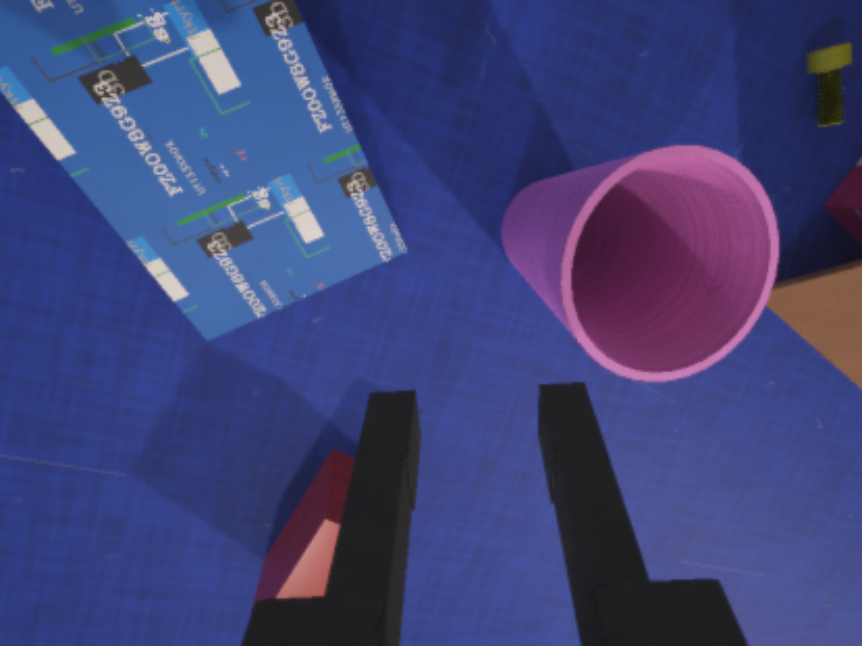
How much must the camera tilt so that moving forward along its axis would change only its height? 18 deg
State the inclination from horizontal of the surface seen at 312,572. 0 deg
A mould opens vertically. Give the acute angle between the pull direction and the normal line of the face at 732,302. 84 deg
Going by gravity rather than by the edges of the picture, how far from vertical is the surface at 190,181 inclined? 73 deg
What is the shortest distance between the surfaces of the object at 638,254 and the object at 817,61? 12.4cm
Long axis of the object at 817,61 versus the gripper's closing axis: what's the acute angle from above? 79 deg
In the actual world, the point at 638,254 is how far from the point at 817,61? 14.1cm
